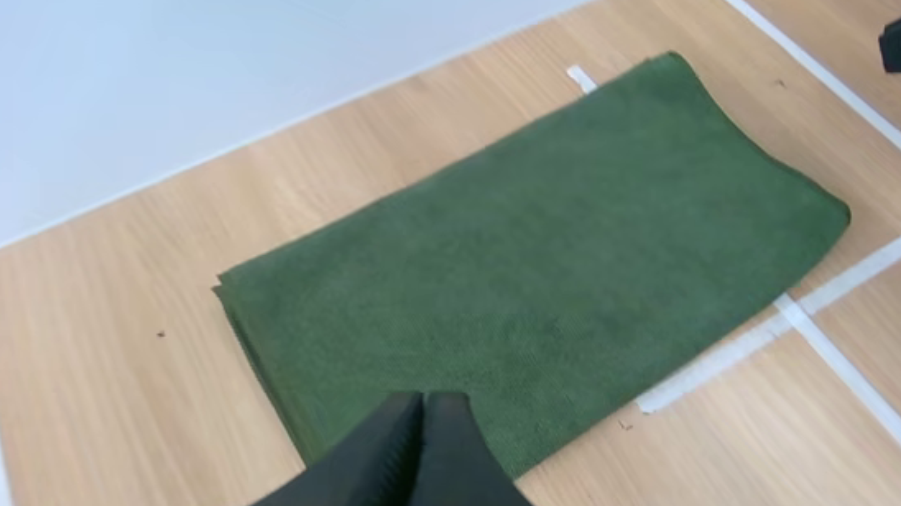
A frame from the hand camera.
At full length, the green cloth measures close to 356 millimeters.
